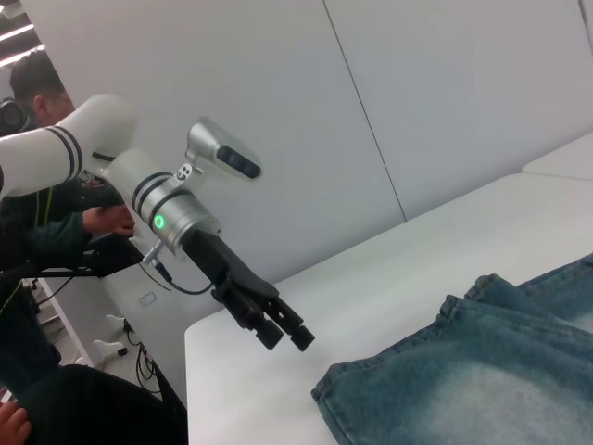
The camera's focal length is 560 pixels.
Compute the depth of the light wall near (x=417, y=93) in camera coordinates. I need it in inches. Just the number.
35.2
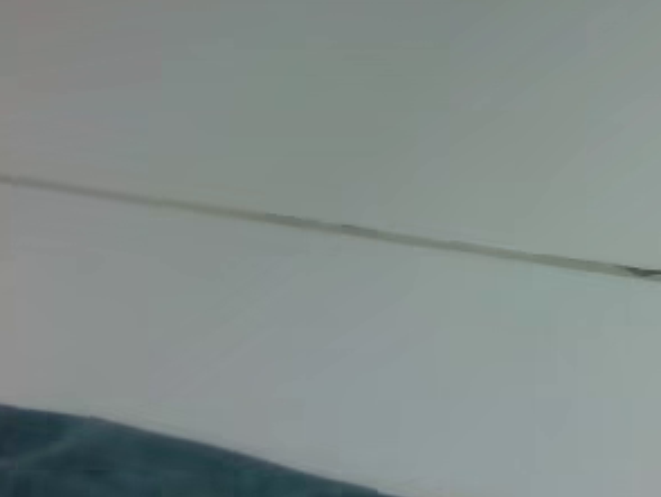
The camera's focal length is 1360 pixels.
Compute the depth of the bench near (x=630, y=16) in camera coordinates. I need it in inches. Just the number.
21.3
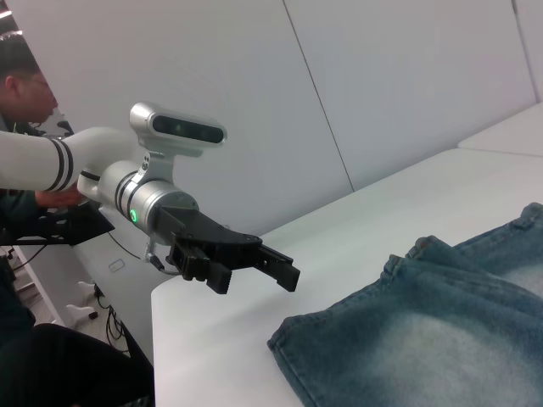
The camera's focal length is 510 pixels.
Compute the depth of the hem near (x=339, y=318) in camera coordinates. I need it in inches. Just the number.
20.2
